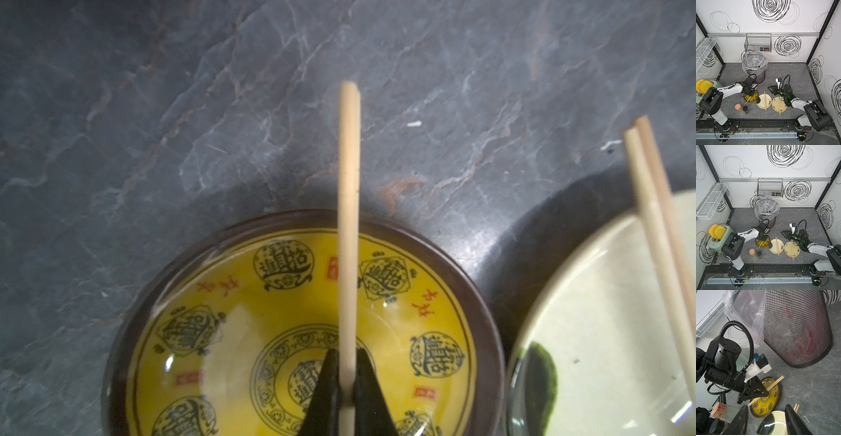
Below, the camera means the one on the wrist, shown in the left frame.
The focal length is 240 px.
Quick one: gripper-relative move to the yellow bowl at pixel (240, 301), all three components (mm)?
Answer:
left by 41 mm, up by 20 mm, forward by 8 mm
